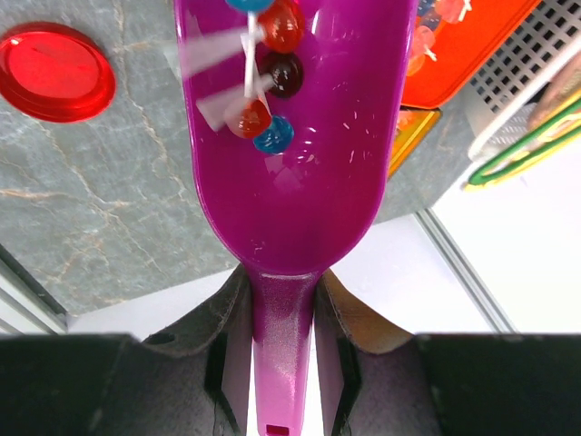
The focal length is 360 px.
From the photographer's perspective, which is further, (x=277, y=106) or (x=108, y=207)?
(x=108, y=207)

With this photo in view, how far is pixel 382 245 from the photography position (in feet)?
2.388

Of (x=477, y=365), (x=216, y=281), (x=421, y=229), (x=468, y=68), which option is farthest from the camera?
(x=421, y=229)

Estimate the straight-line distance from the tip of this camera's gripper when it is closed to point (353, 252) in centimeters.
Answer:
56.9

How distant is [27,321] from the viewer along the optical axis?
461 mm

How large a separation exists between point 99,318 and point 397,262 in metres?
0.543

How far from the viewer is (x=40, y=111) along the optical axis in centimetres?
23.4

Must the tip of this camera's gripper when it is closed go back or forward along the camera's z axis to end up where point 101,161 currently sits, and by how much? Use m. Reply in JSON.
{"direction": "forward", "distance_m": 0.150}

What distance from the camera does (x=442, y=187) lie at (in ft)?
2.293

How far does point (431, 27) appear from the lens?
31.1cm

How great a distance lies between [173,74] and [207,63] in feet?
0.617

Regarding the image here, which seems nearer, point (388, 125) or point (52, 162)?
point (388, 125)

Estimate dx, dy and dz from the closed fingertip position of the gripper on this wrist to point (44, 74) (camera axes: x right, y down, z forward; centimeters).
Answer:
(-15.2, -11.1, 7.2)

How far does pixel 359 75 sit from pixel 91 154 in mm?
262

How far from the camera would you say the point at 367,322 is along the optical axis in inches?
3.28

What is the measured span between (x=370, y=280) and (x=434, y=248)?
0.598 feet

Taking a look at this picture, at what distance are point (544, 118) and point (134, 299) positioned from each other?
0.580m

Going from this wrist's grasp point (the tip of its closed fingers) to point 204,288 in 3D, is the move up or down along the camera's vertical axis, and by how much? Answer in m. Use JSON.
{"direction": "down", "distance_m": 0.096}

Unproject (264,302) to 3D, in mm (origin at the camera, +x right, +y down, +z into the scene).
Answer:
(-8, 28, 119)

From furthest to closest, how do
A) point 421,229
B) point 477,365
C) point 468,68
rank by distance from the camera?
point 421,229, point 468,68, point 477,365

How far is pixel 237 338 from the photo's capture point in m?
0.087

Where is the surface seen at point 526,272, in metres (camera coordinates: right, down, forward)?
(0.421, 0.095, 0.624)

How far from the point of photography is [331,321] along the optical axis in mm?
86

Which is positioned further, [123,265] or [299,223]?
[123,265]

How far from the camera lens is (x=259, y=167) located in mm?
110

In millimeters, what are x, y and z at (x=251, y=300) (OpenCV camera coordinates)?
(-13, 27, 117)

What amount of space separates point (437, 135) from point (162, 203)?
1.262 ft
